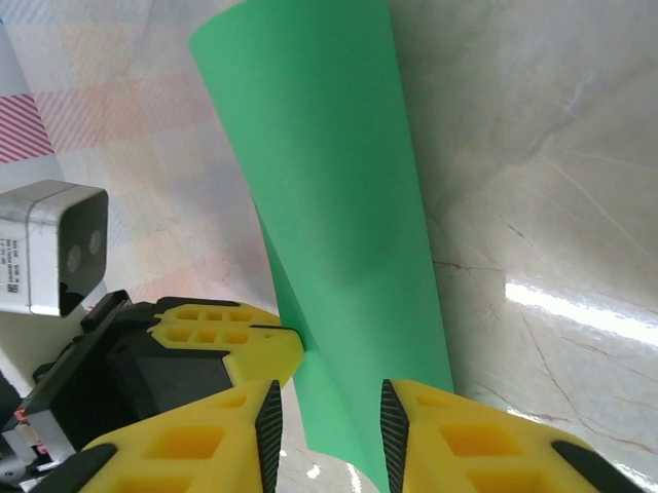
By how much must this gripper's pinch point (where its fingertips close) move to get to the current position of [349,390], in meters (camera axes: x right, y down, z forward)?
(0.007, 0.014, 0.045)

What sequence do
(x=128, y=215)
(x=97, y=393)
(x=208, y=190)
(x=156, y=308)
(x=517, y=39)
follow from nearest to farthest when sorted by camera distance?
(x=517, y=39), (x=97, y=393), (x=156, y=308), (x=208, y=190), (x=128, y=215)

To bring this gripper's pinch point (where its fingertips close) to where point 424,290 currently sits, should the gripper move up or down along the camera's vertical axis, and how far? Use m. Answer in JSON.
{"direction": "up", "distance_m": 0.022}

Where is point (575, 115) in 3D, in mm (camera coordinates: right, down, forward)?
(56, -30, 90)

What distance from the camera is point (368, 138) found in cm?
10.0

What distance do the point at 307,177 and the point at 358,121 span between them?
0.71 inches

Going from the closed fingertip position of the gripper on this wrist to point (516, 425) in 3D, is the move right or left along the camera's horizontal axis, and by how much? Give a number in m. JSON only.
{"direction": "right", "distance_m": 0.030}

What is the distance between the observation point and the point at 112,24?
0.257m

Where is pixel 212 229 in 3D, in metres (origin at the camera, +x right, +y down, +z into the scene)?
(-0.072, -0.012, 0.260)

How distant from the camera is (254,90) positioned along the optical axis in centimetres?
9.4

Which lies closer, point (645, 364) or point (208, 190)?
point (645, 364)

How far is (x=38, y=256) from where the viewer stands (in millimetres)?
133

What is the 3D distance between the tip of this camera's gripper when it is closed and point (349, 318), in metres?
0.029

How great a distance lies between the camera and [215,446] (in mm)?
70

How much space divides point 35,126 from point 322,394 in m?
0.605

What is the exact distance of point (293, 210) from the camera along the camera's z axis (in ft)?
0.344

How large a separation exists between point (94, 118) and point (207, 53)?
0.334 metres

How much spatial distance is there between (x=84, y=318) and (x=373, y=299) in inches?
5.86

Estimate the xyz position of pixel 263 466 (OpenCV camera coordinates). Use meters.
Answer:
(-0.011, 0.041, 0.076)

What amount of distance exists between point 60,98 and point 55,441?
42.1 cm

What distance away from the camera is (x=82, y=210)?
14.8 centimetres

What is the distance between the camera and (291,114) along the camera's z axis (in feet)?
0.306

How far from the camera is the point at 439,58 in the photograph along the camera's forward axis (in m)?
0.108

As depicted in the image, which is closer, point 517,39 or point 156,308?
point 517,39

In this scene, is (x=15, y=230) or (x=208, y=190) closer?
(x=15, y=230)

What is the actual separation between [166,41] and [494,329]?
213mm

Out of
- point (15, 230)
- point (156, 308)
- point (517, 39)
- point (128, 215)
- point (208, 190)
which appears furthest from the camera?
point (128, 215)
